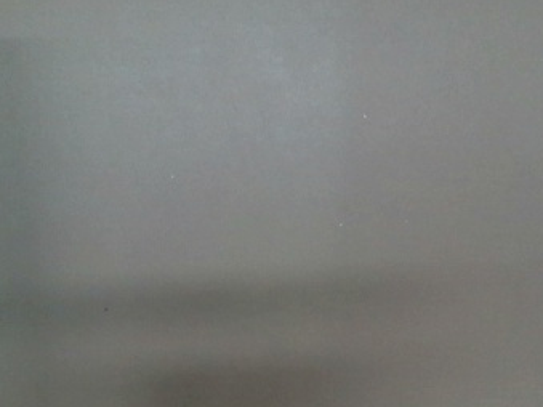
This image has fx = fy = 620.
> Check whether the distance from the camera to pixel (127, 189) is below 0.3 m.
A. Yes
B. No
B.
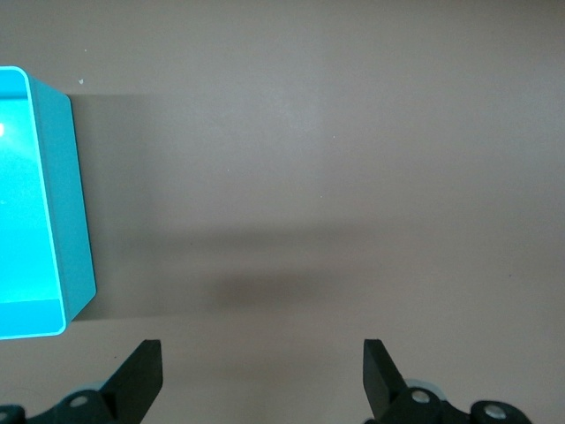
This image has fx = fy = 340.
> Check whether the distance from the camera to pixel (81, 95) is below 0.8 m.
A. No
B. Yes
B.
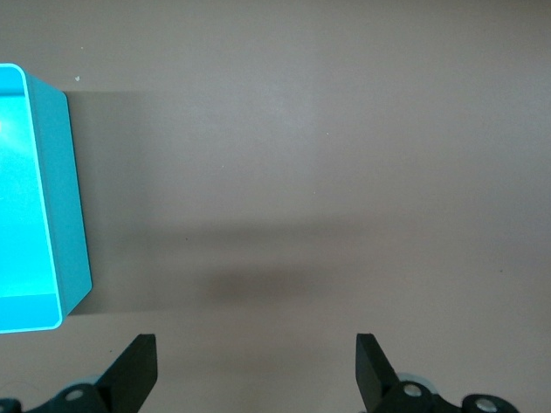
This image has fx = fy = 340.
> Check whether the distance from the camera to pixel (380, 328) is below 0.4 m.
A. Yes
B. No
B.
